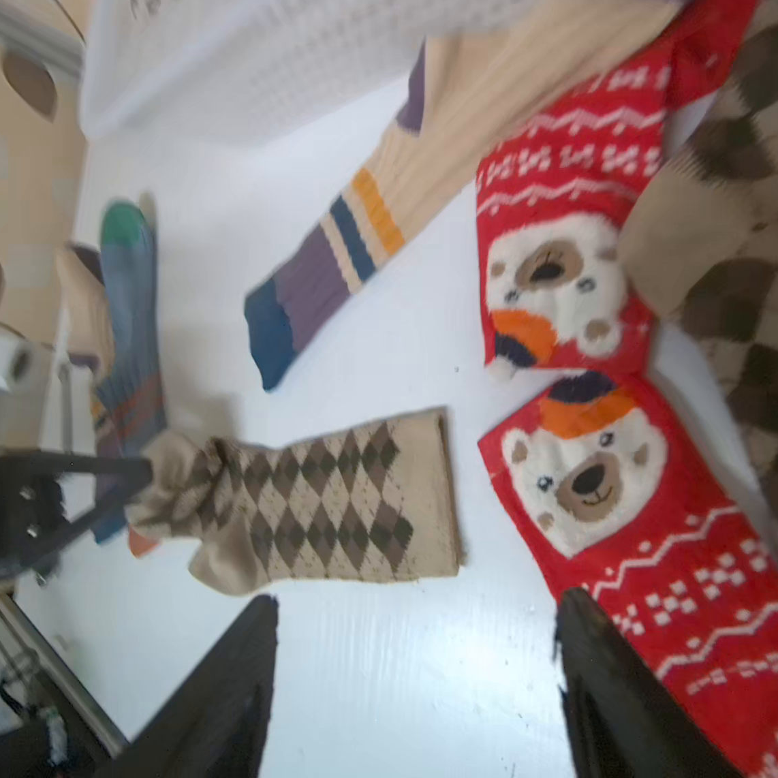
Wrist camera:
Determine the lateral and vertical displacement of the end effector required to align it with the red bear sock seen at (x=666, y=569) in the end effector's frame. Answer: 8.9 centimeters right, 4.2 centimeters down
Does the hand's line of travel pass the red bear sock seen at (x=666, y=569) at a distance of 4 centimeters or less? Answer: no
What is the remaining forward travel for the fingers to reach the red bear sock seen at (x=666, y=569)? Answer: 5.0 centimeters
